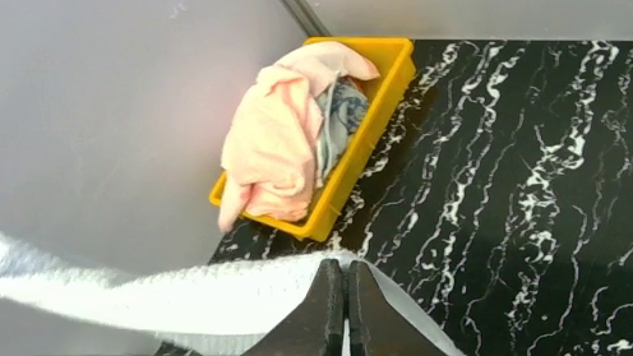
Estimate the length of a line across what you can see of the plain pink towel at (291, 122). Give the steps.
True size ≈ 32.6 cm
Endpoints: (246, 210), (333, 42)
Apparent size = √((333 − 246)² + (210 − 42)²) = 189 px
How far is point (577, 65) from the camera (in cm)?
70.8
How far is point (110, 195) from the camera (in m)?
0.77
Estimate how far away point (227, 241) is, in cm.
88.4
